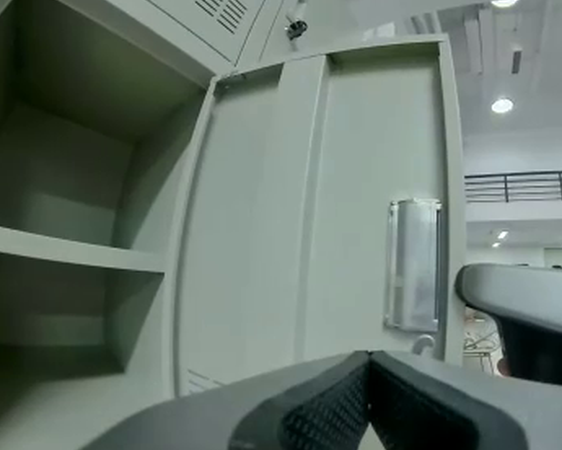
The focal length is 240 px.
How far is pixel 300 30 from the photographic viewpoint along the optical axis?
33.9cm

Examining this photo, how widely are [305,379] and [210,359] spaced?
16.7 cm

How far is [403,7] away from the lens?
1.026 meters

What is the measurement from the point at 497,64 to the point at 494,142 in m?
2.235

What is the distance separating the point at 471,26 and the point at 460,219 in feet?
17.026

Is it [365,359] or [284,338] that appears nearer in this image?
[365,359]

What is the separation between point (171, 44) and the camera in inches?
9.40

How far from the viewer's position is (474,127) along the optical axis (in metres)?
4.606

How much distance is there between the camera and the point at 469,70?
3.438m

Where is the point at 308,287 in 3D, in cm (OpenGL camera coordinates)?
(1.9, -4.6, -17.9)

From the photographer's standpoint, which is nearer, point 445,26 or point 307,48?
point 307,48

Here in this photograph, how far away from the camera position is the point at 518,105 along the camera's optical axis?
334.0 centimetres

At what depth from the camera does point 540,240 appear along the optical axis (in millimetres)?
3822

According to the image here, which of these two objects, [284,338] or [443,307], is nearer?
[443,307]

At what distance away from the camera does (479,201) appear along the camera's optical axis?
4600mm

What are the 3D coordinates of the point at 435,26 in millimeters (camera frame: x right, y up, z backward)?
(2179, 3253, -2771)

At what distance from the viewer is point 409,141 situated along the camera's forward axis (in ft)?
0.544

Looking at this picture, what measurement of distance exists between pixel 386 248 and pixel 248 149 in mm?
163

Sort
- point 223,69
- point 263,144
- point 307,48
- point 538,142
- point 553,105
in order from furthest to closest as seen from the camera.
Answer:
point 538,142 > point 553,105 > point 307,48 > point 223,69 > point 263,144

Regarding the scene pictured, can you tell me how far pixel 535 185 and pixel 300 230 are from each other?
263.48 inches

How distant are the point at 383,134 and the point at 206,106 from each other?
0.667 feet

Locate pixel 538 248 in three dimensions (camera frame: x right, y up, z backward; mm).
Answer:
(6222, -572, -3882)

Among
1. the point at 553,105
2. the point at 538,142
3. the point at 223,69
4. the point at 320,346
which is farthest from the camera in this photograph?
the point at 538,142
